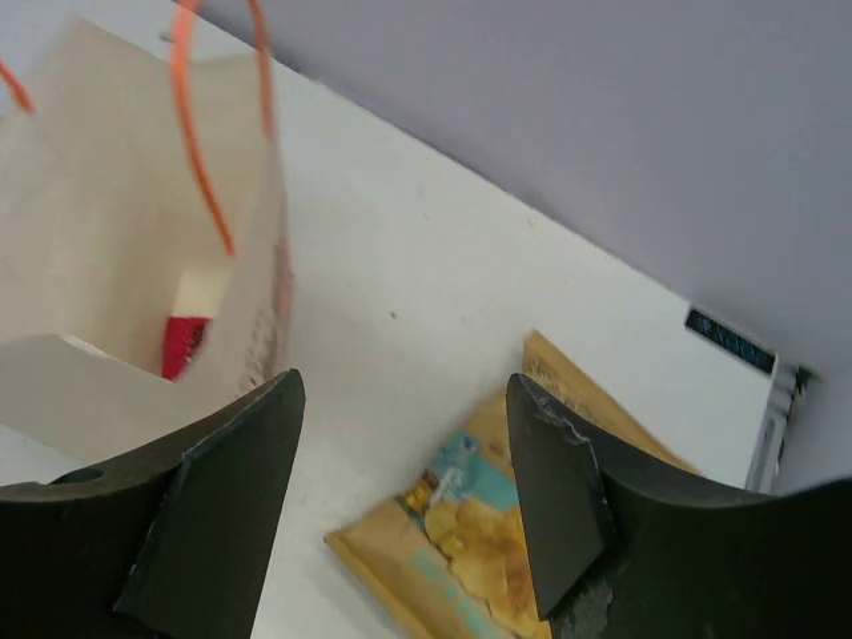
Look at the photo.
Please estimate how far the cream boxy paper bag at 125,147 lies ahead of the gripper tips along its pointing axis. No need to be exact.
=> Around 0.22 metres to go.
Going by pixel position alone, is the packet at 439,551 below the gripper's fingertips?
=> Yes.
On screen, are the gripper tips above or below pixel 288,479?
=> In the picture, the gripper tips are above pixel 288,479.
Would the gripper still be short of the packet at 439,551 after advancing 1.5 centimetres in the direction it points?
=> yes
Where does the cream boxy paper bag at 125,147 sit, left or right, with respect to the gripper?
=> Looks like left.
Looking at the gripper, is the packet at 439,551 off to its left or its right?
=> Confirmed: right.
